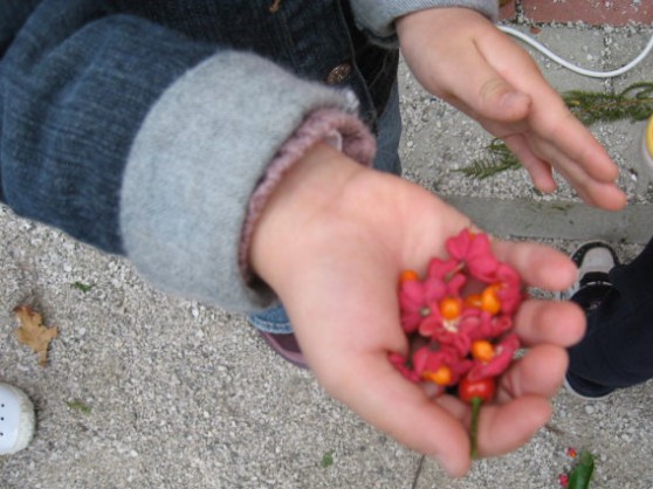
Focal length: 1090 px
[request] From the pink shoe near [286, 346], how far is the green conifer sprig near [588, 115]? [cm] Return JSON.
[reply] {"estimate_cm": 39.3}
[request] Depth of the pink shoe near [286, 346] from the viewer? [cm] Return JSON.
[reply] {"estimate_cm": 100.5}
